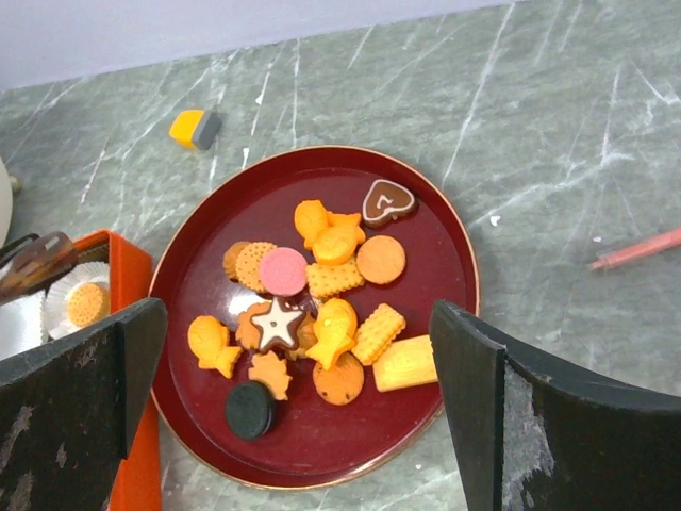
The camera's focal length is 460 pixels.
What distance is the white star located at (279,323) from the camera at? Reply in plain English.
I'd say 380 millimetres.
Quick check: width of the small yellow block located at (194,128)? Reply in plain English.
Roughly 57 millimetres.
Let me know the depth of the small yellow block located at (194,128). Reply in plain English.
Roughly 527 millimetres.
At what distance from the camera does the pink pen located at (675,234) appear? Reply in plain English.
328 millimetres, roughly.
